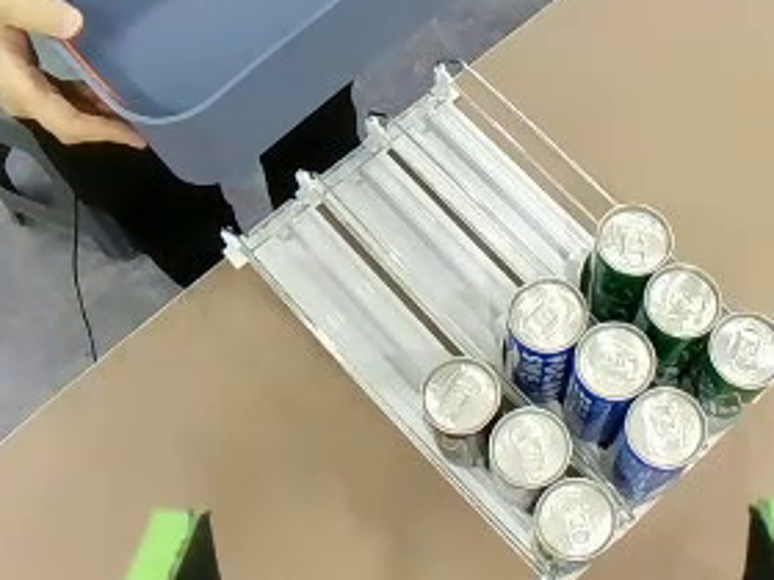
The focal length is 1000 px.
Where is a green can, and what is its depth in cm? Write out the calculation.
Pixel: (742, 363)
Edges: (710, 338), (763, 391)
Span in the image = sqrt((763 - 710)**2 + (391 - 338)**2) = 75 px
True span ~ 4.8 cm
Depth = focal length * true span / span in the image = 1000 * 4.8 / 75 = 64.0 cm
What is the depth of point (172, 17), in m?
0.617
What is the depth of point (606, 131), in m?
0.846
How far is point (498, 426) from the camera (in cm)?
61.7
